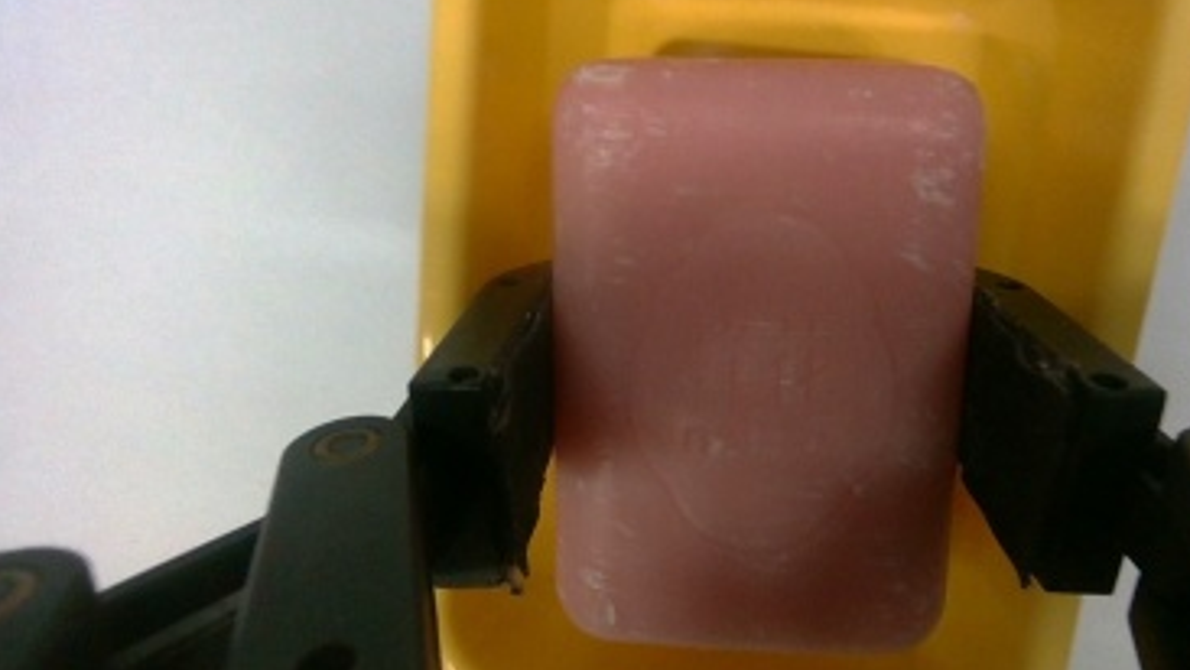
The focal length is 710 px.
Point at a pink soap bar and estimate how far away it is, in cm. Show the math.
Position in the image: (768, 180)
Endpoints: (559, 349), (962, 358)
Span in the image = √((962 − 559)² + (358 − 349)²) = 403 px
Real span ≈ 4.4 cm
Depth = focal length × real span ÷ span in the image = 710 × 4.4 ÷ 403 = 7.8 cm
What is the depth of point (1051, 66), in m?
0.099
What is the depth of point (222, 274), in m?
0.136
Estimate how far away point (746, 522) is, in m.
0.078
